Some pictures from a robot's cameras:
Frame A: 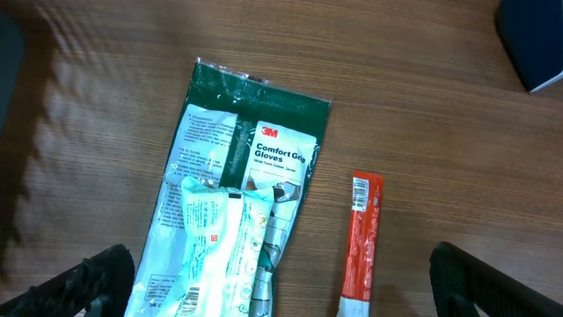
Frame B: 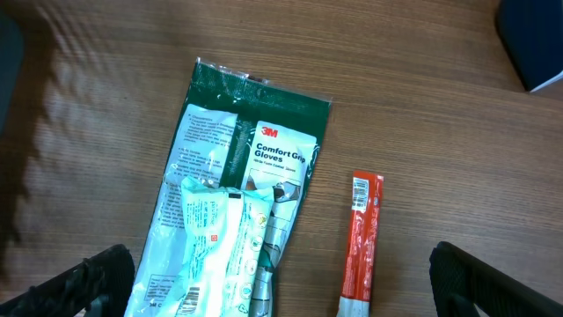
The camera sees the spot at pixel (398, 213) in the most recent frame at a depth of thirty centimetres.
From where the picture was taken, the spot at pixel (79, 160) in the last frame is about twenty-seven centimetres away.
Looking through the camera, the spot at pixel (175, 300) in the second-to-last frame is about twenty-three centimetres away.
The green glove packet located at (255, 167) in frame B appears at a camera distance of twenty-seven centimetres.
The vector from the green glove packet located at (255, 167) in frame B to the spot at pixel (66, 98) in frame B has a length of nineteen centimetres.
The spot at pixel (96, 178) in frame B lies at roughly twenty-seven centimetres from the camera.
